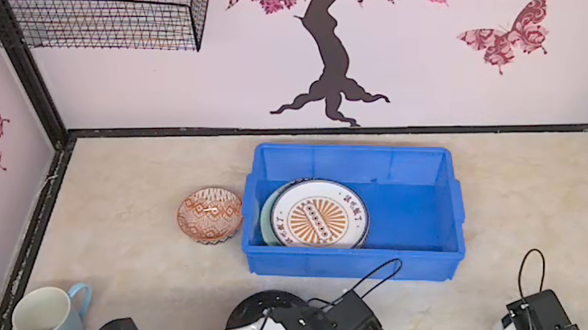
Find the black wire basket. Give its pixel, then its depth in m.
(5, 0), 0.994 m
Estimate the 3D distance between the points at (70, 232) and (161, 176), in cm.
20.1
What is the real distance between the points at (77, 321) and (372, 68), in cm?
71.7
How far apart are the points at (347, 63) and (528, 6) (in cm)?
35.3
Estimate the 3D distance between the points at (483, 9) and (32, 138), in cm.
91.8
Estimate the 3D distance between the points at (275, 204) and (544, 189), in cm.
52.8
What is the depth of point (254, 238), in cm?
101.7
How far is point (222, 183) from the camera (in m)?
1.15
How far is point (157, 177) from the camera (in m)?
1.16
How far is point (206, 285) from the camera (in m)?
1.01
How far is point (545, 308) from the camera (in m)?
0.72
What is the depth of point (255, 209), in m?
1.06
